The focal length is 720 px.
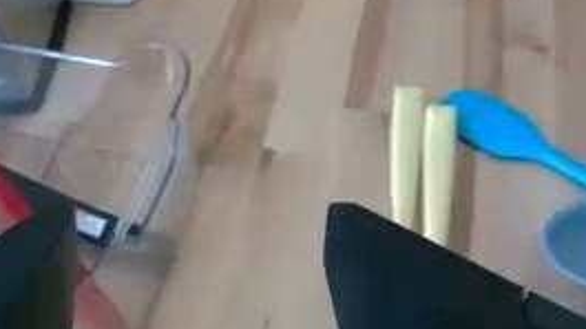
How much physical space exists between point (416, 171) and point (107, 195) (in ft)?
0.646

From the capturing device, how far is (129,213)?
45.4cm

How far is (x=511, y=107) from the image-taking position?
0.493m

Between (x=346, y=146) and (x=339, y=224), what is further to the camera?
(x=346, y=146)

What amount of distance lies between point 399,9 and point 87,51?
0.243m

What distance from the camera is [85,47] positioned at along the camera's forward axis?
556 millimetres

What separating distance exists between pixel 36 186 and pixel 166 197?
84mm

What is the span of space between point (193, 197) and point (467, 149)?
0.571 feet

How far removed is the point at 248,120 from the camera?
501 mm

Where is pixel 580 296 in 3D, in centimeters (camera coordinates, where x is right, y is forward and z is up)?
(14.4, 41.8, -6.7)

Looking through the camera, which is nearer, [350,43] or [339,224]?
[339,224]

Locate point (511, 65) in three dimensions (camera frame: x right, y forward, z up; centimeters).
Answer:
(14.3, 52.0, 6.9)

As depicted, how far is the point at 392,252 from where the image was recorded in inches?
3.61

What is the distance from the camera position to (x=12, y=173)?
43.3 centimetres

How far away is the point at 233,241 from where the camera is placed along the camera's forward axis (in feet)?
1.454

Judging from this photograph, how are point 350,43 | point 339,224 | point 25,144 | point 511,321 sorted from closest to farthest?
point 511,321, point 339,224, point 25,144, point 350,43

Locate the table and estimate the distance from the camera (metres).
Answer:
(573, 34), 0.536 metres

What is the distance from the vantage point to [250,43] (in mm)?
548

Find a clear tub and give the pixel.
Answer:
[111, 144]
